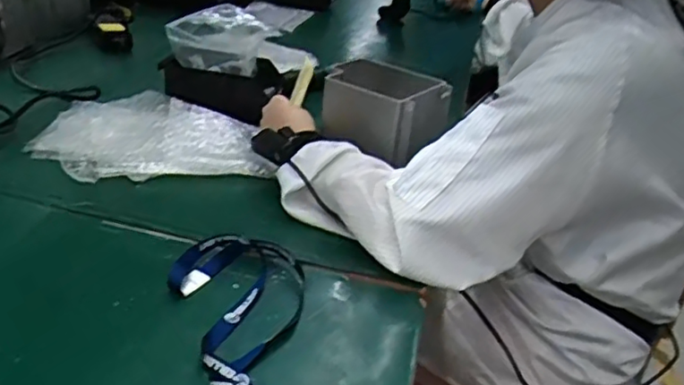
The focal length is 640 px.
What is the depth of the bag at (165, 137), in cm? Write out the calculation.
Opposite edges: (31, 139), (255, 133)
True size ≈ 30.2 cm
Size in pixels = √((255 − 31)² + (139 − 133)²) = 224 px
Distance from the camera = focal length × true size / size in pixels = 640 × 30.2 / 224 = 86.3 cm
